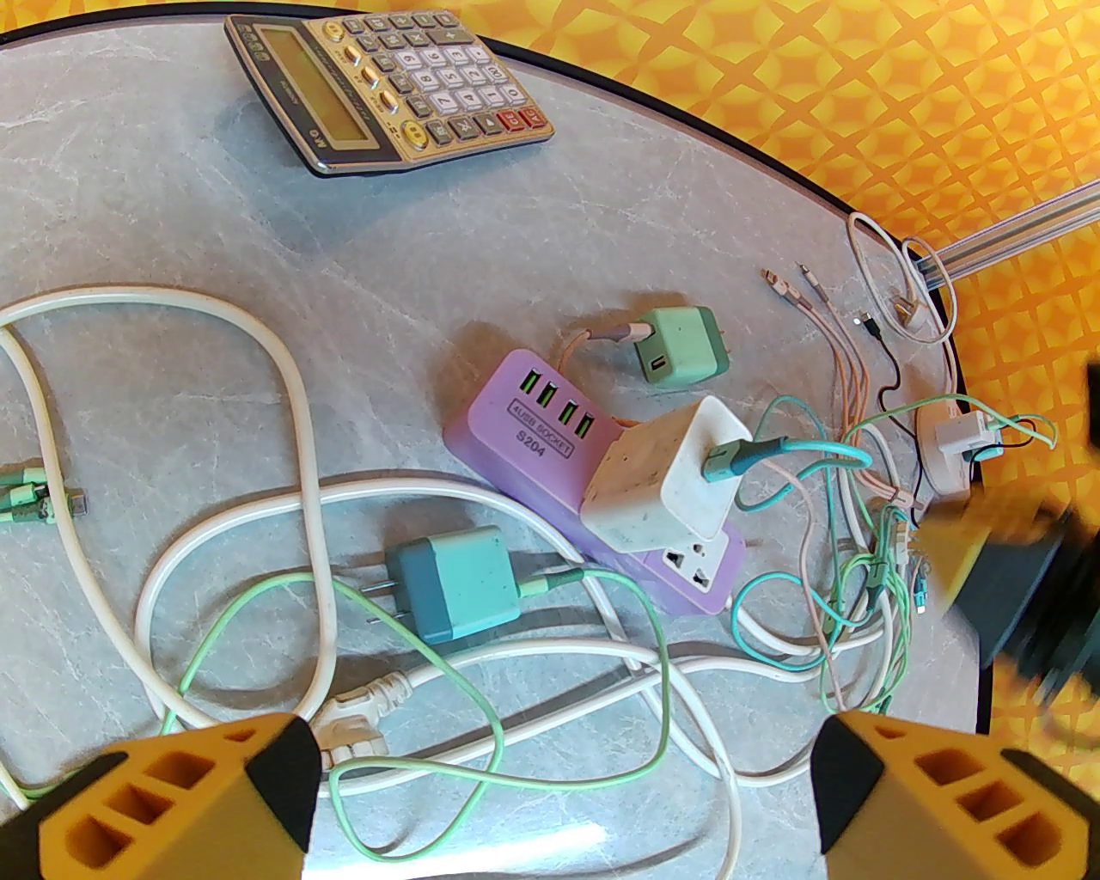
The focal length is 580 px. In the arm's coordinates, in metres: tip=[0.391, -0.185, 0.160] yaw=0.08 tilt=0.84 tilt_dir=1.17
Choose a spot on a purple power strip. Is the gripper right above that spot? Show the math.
Purple power strip: at (533, 435)
Going straight down, the gripper lands at: (356, 655)
Error right in the picture ≈ 0.066 m
Error up in the picture ≈ 0.093 m
Picture right, in the arm's axes = (cos(yaw), sin(yaw)) = (cos(0.08), sin(0.08)) = (0.997, 0.080)
Picture up, in the arm's axes = (-sin(yaw), cos(yaw)) = (-0.080, 0.997)
Move = error right × picture right + error up × picture up = 0.066 × (0.997, 0.080) + 0.093 × (-0.080, 0.997) = (0.058, 0.098) m
Goal = tip + move = (0.391, -0.185) + (0.058, 0.098) = (0.449, -0.087) m
Distance to move = √(0.058² + 0.098²) = 0.114 m
Lined up (within 0.02 m)? 0.114 ≥ 0.02, so no
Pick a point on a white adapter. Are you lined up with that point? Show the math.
White adapter: at (647, 496)
Going straight down, the gripper lands at: (356, 655)
Error right in the picture ≈ 0.086 m
Error up in the picture ≈ 0.059 m
Picture right, in the arm's axes = (cos(yaw), sin(yaw)) = (cos(0.08), sin(0.08)) = (0.997, 0.080)
Picture up, in the arm's axes = (-sin(yaw), cos(yaw)) = (-0.080, 0.997)
Move = error right × picture right + error up × picture up = 0.086 × (0.997, 0.080) + 0.059 × (-0.080, 0.997) = (0.081, 0.066) m
Goal = tip + move = (0.391, -0.185) + (0.081, 0.066) = (0.472, -0.119) m
Distance to move = √(0.081² + 0.066²) = 0.104 m
Lined up (within 0.02 m)? 0.104 ≥ 0.02, so no
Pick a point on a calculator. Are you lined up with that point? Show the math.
Calculator: at (399, 89)
Going straight down, the gripper lands at: (356, 655)
Error right in the picture ≈ -0.016 m, ignoring height (the point only appears right of the landing spot because of the viewpoint)
Error up in the picture ≈ 0.279 m
Picture right, in the arm's axes = (cos(yaw), sin(yaw)) = (cos(0.08), sin(0.08)) = (0.997, 0.080)
Picture up, in the arm's axes = (-sin(yaw), cos(yaw)) = (-0.080, 0.997)
Move = error right × picture right + error up × picture up = -0.016 × (0.997, 0.080) + 0.279 × (-0.080, 0.997) = (-0.038, 0.277) m
Goal = tip + move = (0.391, -0.185) + (-0.038, 0.277) = (0.353, 0.092) m
Distance to move = √((-0.038)² + 0.277²) = 0.280 m
Lined up (within 0.02 m)? 0.280 ≥ 0.02, so no
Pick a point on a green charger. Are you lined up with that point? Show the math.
Green charger: at (685, 352)
Going straight down, the gripper lands at: (356, 655)
Error right in the picture ≈ 0.158 m
Error up in the picture ≈ 0.152 m
Picture right, in the arm's axes = (cos(yaw), sin(yaw)) = (cos(0.08), sin(0.08)) = (0.997, 0.080)
Picture up, in the arm's axes = (-sin(yaw), cos(yaw)) = (-0.080, 0.997)
Move = error right × picture right + error up × picture up = 0.158 × (0.997, 0.080) + 0.152 × (-0.080, 0.997) = (0.145, 0.164) m
Goal = tip + move = (0.391, -0.185) + (0.145, 0.164) = (0.536, -0.021) m
Distance to move = √(0.145² + 0.164²) = 0.219 m
Lined up (within 0.02 m)? 0.219 ≥ 0.02, so no
